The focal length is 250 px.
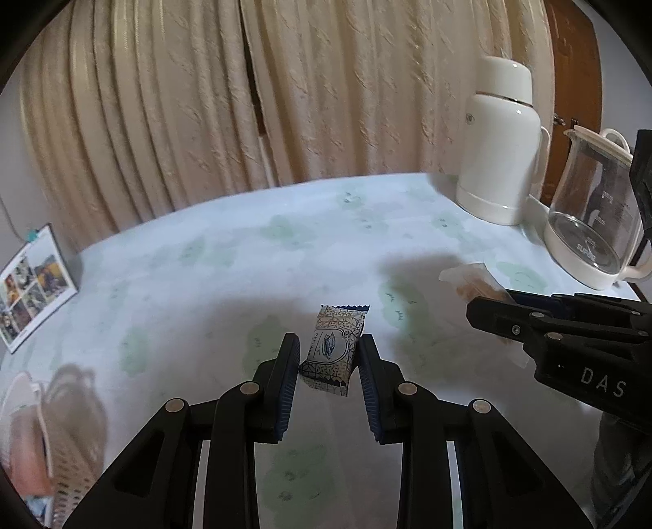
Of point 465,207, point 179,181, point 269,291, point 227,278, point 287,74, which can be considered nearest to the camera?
point 269,291

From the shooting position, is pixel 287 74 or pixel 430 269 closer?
pixel 430 269

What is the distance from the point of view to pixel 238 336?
206 millimetres

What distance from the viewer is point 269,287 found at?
0.248 meters

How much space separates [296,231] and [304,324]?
148 mm

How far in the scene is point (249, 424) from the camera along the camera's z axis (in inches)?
2.46

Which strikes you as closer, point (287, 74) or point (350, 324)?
point (350, 324)

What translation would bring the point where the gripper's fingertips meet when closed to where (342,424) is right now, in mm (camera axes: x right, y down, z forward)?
(11, 62, 14)

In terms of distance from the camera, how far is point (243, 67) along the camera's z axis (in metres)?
0.501

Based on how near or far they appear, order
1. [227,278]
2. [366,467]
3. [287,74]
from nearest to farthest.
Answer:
[366,467] → [227,278] → [287,74]

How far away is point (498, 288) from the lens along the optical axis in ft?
0.455

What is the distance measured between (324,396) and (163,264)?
11.40 inches

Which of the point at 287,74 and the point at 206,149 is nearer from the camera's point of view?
the point at 287,74

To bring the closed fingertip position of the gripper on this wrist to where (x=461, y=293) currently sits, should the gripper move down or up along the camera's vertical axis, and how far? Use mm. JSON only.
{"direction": "up", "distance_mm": 24}

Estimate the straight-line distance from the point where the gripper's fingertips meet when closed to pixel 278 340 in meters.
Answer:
0.083

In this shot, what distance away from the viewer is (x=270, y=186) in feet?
2.576

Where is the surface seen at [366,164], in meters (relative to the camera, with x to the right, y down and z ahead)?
(0.135, -0.374, 0.776)

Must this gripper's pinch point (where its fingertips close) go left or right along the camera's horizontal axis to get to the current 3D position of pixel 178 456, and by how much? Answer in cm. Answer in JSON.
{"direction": "left", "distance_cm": 3.7}

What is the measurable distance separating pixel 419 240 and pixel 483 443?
0.261m

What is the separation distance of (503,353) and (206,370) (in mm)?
246

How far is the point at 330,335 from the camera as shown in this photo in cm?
12.2

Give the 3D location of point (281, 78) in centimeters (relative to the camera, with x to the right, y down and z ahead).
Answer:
(-12.6, -55.6, 53.8)

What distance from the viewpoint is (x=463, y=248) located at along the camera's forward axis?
0.874 ft

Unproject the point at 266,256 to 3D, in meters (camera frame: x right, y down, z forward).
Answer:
(-0.070, -0.023, 0.288)

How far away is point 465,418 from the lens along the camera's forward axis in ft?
0.202

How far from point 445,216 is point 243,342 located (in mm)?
302

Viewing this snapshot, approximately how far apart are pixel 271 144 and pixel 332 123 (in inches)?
8.57
